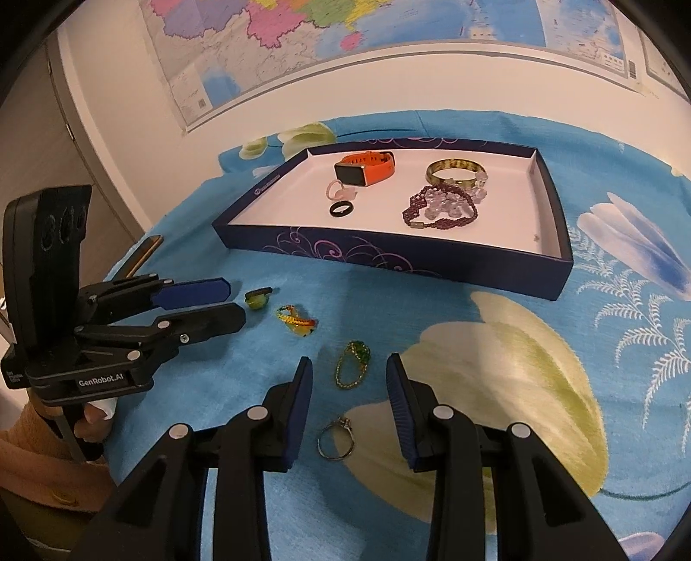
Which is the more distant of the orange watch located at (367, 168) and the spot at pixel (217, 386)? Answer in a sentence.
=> It would be the orange watch located at (367, 168).
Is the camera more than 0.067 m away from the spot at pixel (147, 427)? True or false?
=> true
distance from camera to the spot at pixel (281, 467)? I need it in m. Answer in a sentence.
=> I'd estimate 0.065 m.
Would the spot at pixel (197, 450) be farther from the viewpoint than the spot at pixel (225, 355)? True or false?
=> false
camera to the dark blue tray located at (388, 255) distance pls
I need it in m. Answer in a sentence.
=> Its depth is about 0.161 m.
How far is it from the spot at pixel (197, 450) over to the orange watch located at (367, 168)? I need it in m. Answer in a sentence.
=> It's about 0.262 m.
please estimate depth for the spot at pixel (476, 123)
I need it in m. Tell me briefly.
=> Around 0.270 m.
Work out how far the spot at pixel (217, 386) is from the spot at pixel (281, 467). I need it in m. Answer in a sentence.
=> That's roughly 0.106 m.
